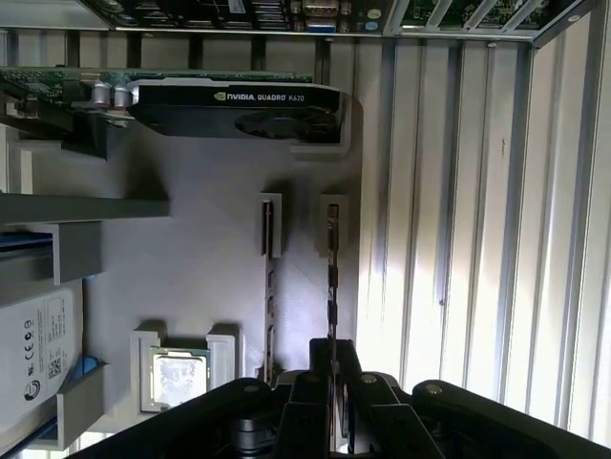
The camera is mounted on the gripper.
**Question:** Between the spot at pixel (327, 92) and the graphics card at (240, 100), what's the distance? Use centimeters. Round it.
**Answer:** Approx. 4 centimeters

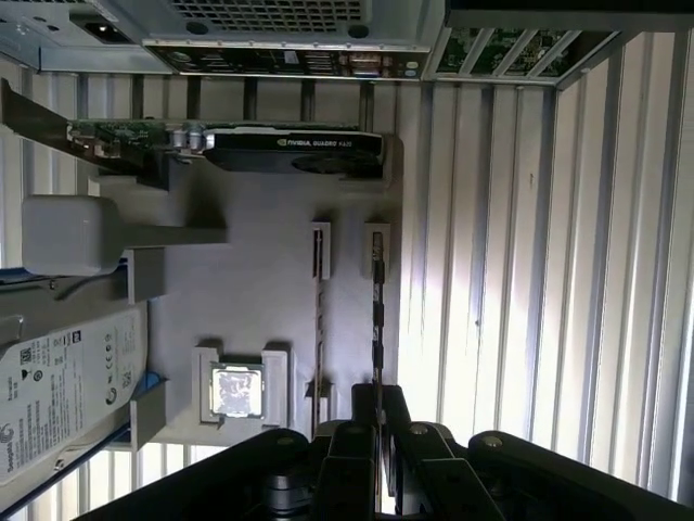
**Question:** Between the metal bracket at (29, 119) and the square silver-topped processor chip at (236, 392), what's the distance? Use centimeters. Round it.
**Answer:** Approx. 19 centimeters

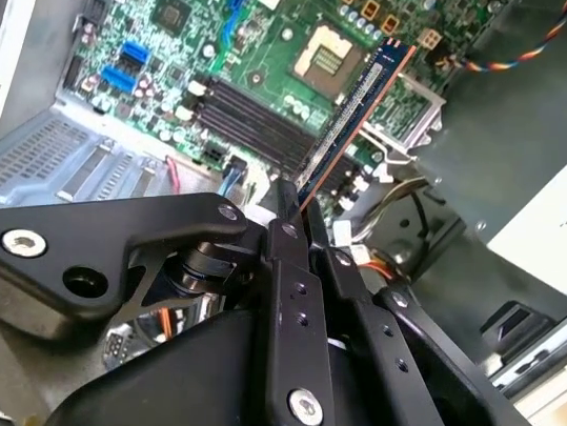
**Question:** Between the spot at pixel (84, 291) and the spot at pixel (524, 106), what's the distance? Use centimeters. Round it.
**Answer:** Approx. 26 centimeters

